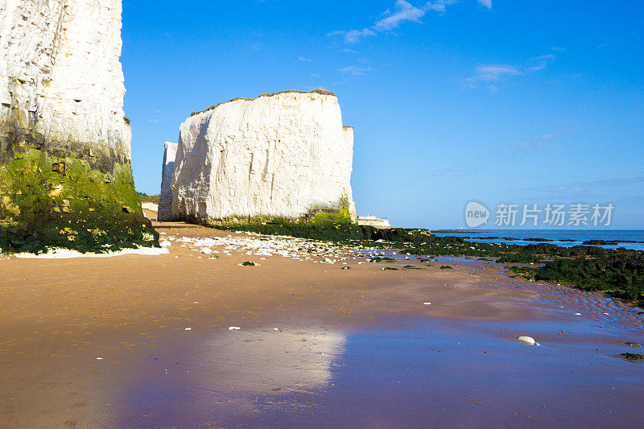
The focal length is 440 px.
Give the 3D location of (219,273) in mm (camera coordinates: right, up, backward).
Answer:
(-1974, -1130, -8367)

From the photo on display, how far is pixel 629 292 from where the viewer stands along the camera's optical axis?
770 cm

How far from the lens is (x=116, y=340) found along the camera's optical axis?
3924 mm

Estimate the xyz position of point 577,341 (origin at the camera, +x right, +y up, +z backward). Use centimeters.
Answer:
(263, -131, -448)

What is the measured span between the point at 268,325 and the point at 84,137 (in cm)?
943

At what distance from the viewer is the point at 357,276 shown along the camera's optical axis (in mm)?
9109

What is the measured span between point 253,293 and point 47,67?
900 centimetres

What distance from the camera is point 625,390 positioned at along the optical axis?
2.98 metres

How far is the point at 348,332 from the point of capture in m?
4.58

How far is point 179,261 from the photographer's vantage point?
380 inches

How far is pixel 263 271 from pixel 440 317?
4353 mm

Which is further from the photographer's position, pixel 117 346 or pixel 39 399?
pixel 117 346

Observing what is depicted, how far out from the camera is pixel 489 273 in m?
10.9

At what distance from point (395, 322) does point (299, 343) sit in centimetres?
151

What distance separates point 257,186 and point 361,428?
25150 millimetres

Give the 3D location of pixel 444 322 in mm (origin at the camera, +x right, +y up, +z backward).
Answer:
(1471, -1293, -5215)

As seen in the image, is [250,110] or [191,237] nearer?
[191,237]

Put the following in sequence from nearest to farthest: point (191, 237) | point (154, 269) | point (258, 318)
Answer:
point (258, 318) < point (154, 269) < point (191, 237)

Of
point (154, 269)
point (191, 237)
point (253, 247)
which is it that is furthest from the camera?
point (191, 237)

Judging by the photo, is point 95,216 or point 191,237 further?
point 191,237

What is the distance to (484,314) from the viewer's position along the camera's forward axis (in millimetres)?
5781

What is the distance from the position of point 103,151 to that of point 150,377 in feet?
34.4

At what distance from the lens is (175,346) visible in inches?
151
